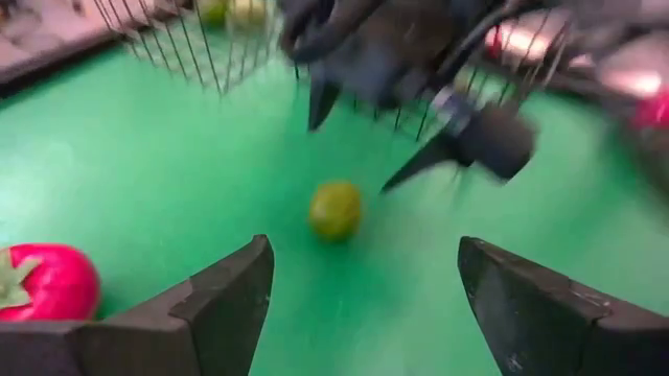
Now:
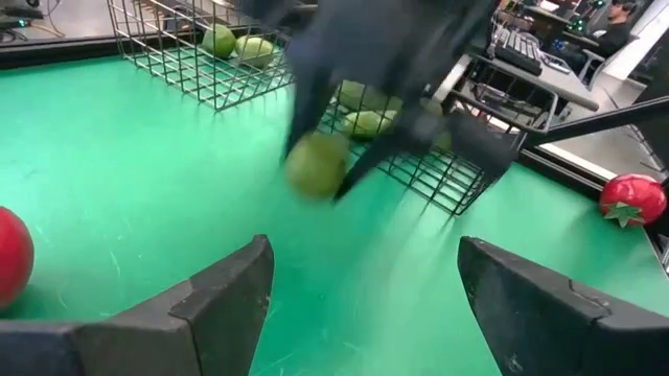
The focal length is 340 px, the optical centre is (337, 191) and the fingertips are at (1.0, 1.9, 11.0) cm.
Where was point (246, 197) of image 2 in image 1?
[261, 182]
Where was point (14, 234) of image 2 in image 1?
[80, 265]
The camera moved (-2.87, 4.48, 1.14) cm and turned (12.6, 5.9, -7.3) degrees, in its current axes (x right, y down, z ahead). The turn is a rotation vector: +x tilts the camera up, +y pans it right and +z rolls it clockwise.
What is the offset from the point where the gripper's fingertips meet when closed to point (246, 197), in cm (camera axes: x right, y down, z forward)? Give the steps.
Same point in image 1: (261, 182)
Lens distortion: small
Without the rotation = (261, 182) rotated by (-12.6, -5.9, 7.3) degrees = (219, 246)
Parallax in y = 246 − 197 = 49 px
Pixels from centre = 246 − 191 = 55 px
Depth = (focal length × move down − pixels from centre × move ahead) / parallax = (340 × 4.48 − 55 × 1.14) / 49 = (1523.2 − 62.7) / 49 = 1460.5 / 49 = 29.8 cm
Right of the camera = (x − centre x) × depth / focal length = (246 − 337) × 29.8 / 340 = -8.0 cm
Down from the camera = (y − centre y) × depth / focal length = (197 − 191) × 29.8 / 340 = 0.5 cm
Offset = (right, down, depth) − fingertips = (-8.0, 0.5, 29.8) − (1.0, 1.9, 11.0) = (-9.0, -1.4, 18.8) cm
If I closed now, would that point be between the fingertips? no
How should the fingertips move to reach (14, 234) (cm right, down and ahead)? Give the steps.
Same point in image 1: (80, 265)
Lens distortion: small
Without the rotation = (80, 265) rotated by (-12.6, -5.9, 7.3) degrees = (-15, 317)
Parallax in y = 317 − 234 = 83 px
Pixels from centre = 317 − 191 = 126 px
Depth = (focal length × move down − pixels from centre × move ahead) / parallax = (340 × 4.48 − 126 × 1.14) / 83 = (1523.2 − 143.64) / 83 = 1379.56 / 83 = 16.6 cm
Right of the camera ≈ -16.0 cm
Down from the camera ≈ 2.1 cm
Offset = (right, down, depth) − fingertips = (-16.0, 2.1, 16.6) − (1.0, 1.9, 11.0) = (-17.0, 0.2, 5.6) cm
If I closed now, would that point be between the fingertips? no
